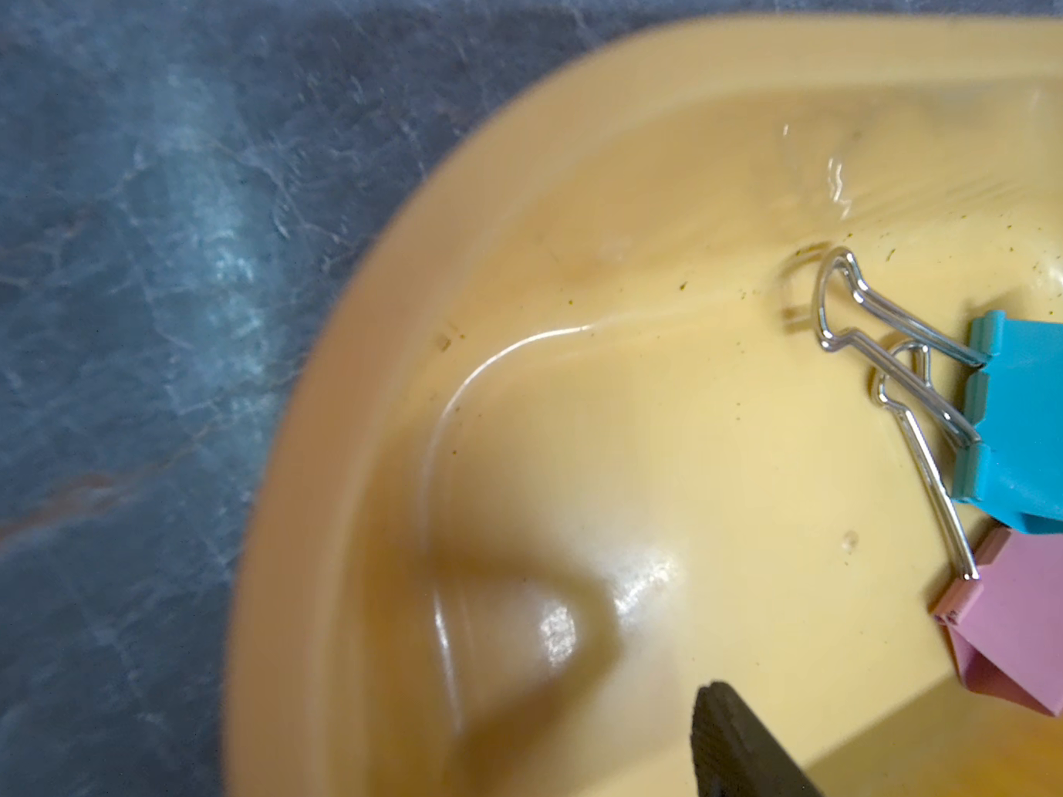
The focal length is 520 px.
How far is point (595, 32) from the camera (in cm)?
10.7
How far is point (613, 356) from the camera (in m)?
0.108
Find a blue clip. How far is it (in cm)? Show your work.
Location: (1046, 472)
Edge pixels: (1036, 533), (1060, 324)
Apparent size = sqrt((1060 - 1036)^2 + (533 - 324)^2) = 210 px
True size ≈ 5.3 cm
Depth = focal length * true size / apparent size = 520 * 5.3 / 210 = 13.1 cm
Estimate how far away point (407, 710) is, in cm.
9.4
